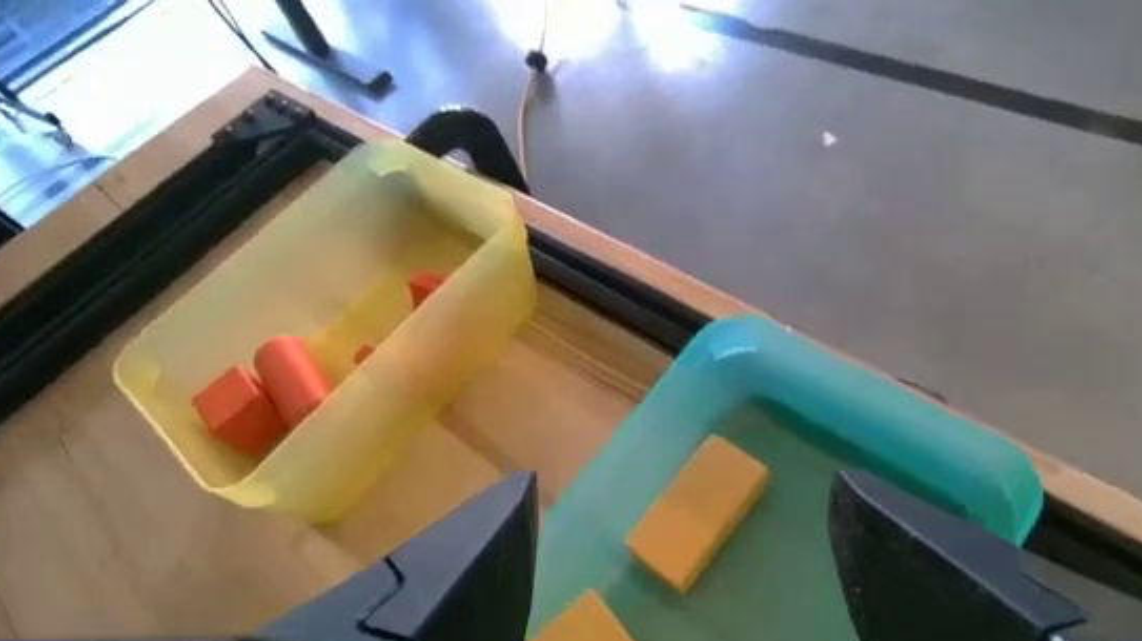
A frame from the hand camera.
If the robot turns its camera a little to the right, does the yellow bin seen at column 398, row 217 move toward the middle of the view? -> no
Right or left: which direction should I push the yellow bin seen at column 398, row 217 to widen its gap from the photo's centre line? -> left
